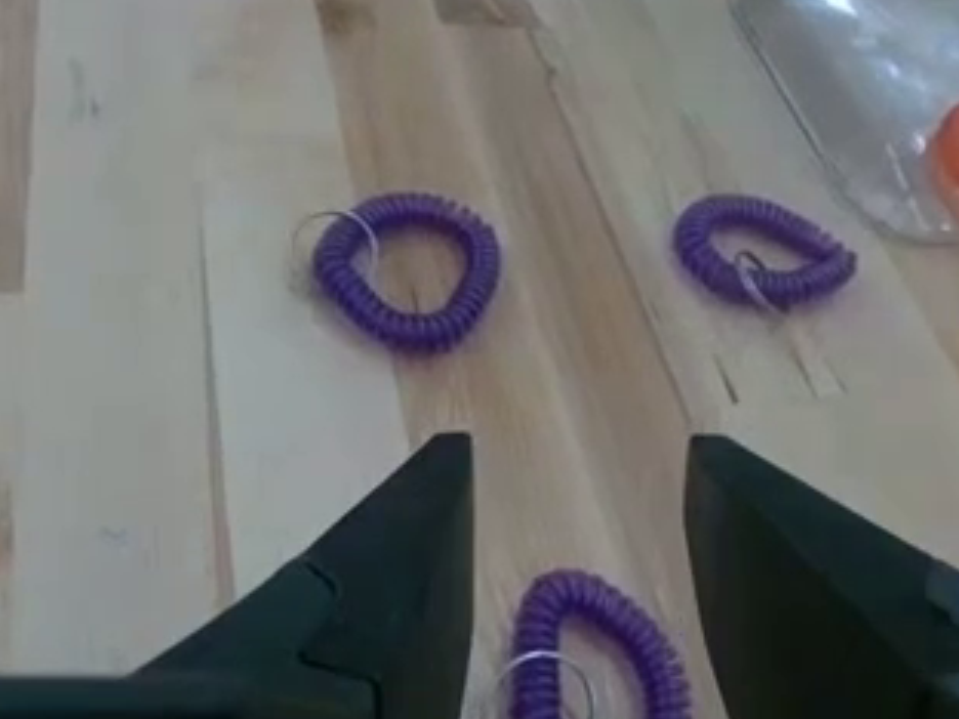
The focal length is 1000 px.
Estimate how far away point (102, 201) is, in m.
0.26
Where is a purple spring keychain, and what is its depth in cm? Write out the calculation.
Position in the image: (567, 594)
Opposite edges: (511, 708), (690, 708)
Span in the image = 690 - 511 = 179 px
Real span ≈ 3.8 cm
Distance = focal length * real span / span in the image = 1000 * 3.8 / 179 = 21.2 cm
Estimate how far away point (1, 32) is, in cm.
29.2
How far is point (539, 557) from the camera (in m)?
0.23
